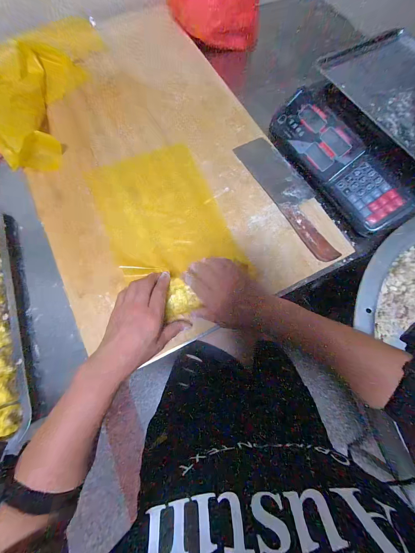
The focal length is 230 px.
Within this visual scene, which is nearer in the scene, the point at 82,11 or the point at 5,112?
the point at 5,112

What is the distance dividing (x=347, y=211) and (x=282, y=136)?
0.21m

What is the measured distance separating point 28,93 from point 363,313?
31.78 inches

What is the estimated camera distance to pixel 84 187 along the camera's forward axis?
44.3 cm

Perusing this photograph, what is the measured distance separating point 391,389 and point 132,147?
1.968ft

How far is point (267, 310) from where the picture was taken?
36.9cm

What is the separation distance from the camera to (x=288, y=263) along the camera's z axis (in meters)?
0.40

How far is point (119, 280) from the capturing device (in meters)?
0.39

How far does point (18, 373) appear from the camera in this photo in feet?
1.14

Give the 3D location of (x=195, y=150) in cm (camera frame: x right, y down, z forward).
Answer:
(-2.5, -27.0, 48.3)

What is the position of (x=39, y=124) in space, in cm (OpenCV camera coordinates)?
(-35.7, -32.3, 48.2)

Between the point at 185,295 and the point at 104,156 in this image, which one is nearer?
the point at 185,295

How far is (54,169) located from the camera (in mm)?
447

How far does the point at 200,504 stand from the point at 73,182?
52.1 cm

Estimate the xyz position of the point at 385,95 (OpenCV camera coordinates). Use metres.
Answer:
(0.330, -0.335, 0.419)

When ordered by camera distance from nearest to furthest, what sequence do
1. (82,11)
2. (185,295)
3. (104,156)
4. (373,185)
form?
1. (185,295)
2. (373,185)
3. (104,156)
4. (82,11)

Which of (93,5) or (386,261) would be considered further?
(93,5)

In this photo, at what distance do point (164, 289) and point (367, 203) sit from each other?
0.40 meters

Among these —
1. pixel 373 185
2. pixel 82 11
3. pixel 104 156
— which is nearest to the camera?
pixel 373 185

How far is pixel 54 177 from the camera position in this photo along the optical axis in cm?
44.3

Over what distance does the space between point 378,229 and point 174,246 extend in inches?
14.73

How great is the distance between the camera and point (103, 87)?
55.8cm

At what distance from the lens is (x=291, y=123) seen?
1.558 feet
